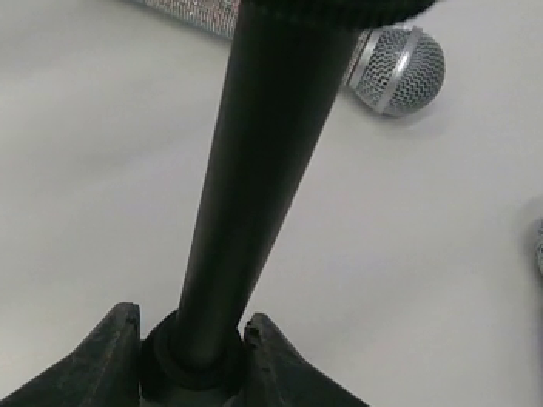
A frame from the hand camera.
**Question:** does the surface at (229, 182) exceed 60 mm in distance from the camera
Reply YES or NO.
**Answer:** YES

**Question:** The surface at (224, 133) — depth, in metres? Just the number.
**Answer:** 0.078

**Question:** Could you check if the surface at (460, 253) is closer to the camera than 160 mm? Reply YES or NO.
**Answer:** NO

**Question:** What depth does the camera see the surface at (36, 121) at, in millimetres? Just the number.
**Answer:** 335

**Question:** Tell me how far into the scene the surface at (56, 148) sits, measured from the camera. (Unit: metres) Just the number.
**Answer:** 0.329

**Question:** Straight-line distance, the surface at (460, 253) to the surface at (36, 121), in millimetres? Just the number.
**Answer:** 250

